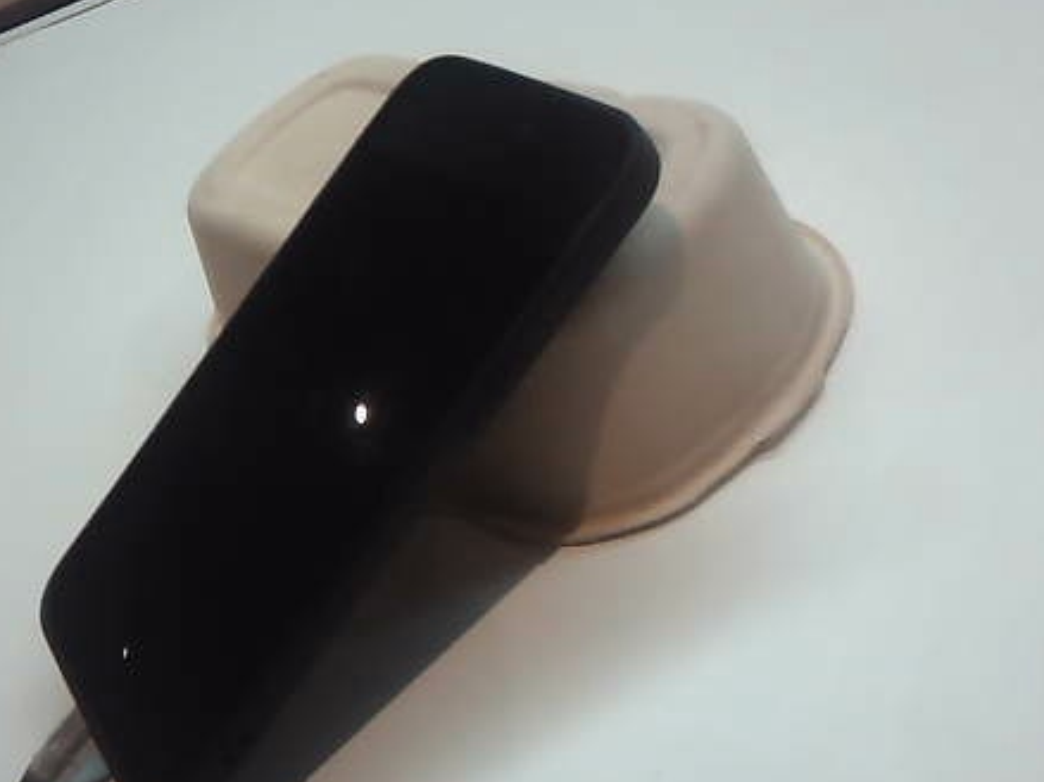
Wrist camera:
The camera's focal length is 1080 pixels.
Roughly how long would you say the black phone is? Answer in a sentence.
In the real world, the longest dimension of the black phone is about 6.3 inches.

